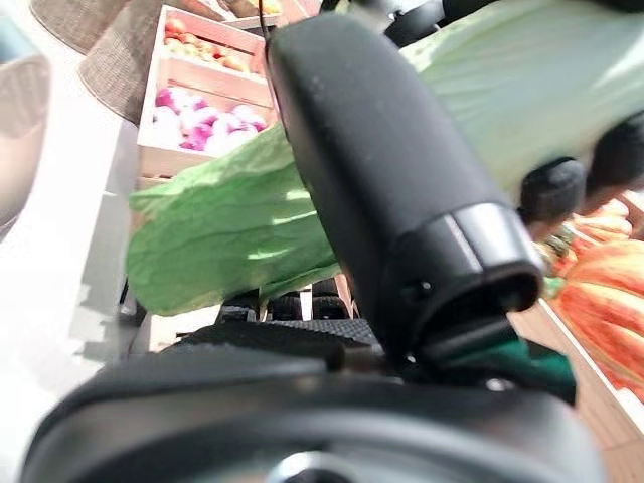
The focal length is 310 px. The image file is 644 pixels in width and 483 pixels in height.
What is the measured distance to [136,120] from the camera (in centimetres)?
124.1

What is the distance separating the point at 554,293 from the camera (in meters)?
0.40

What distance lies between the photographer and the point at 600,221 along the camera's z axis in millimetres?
514

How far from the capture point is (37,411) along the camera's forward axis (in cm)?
56.6

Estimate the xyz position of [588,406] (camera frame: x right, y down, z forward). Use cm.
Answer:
(27.9, 17.5, 31.1)

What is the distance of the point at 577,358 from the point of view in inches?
12.70

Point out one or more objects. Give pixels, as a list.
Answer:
- green leaf (216,231)

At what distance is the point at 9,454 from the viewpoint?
20.05 inches

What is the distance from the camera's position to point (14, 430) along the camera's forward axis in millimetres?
531

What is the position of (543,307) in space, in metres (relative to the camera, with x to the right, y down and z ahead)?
(0.266, 0.083, 0.358)

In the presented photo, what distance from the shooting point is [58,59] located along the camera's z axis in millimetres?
1262
